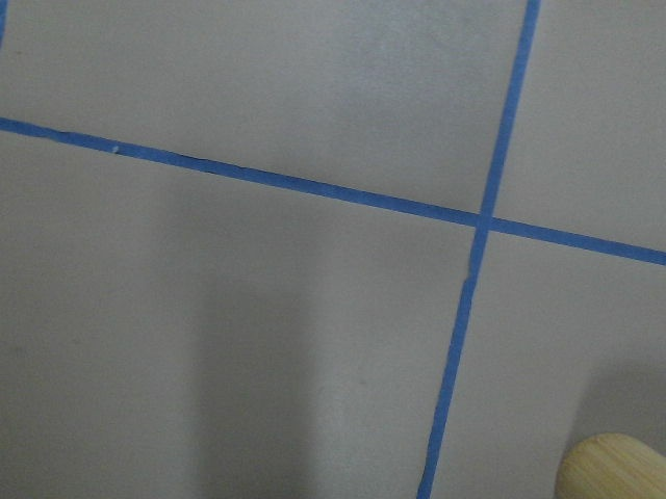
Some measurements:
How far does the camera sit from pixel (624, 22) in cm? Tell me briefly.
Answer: Judging by eye, pixel (624, 22) is 36.0 cm from the camera.
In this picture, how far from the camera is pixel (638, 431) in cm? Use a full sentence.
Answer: The distance from the camera to pixel (638, 431) comes out to 36.4 cm.
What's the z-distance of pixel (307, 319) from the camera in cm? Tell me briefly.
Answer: Pixel (307, 319) has a depth from the camera of 37.0 cm.
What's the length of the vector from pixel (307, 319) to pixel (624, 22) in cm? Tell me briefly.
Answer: From pixel (307, 319) to pixel (624, 22) it is 32.9 cm.
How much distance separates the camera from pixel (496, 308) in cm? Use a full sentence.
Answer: Seen from the camera, pixel (496, 308) lies at a depth of 36.6 cm.
